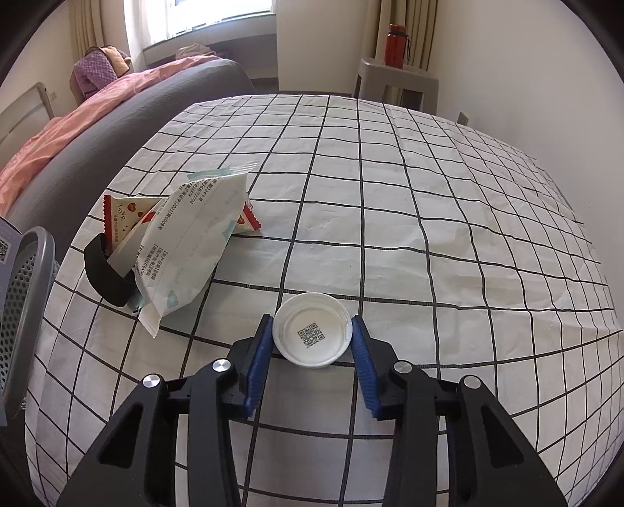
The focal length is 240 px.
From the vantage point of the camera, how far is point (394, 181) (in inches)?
7.99

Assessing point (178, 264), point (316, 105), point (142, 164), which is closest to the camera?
point (178, 264)

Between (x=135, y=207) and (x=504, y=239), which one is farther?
(x=504, y=239)

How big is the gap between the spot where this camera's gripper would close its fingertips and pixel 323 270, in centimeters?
3.6

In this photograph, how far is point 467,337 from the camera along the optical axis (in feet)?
0.394

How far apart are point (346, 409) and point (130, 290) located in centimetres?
14.4

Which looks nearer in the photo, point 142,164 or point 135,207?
point 135,207

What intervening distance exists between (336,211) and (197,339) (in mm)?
130

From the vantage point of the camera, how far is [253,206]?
181mm

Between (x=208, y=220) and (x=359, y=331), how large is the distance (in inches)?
3.71

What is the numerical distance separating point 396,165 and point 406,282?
0.139 metres

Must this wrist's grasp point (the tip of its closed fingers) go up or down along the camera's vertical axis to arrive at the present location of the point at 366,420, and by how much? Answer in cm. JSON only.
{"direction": "down", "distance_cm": 4.2}

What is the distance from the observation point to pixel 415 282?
14.1cm

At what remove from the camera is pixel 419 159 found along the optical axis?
232mm

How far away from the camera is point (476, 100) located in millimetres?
647

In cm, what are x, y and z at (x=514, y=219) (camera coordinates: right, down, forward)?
(21.7, -4.5, 18.5)

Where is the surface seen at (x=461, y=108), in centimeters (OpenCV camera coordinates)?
(69.2, -71.2, 78.4)

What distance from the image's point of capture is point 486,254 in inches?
6.12

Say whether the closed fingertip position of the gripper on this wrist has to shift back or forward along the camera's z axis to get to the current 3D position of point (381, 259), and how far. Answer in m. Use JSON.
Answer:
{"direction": "forward", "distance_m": 0.021}

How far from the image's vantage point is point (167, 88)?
1.521ft

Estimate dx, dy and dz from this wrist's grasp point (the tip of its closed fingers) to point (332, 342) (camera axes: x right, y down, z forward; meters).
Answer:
(0.009, 0.005, -0.011)

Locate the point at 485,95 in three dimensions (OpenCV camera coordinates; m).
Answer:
(0.680, -0.653, 0.578)

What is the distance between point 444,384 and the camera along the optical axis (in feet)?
0.229

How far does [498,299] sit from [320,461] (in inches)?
6.13

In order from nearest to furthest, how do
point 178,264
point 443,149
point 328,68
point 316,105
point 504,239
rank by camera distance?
point 178,264, point 504,239, point 443,149, point 316,105, point 328,68

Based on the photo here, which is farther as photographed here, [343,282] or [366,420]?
[343,282]

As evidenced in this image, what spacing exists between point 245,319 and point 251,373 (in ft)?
0.182
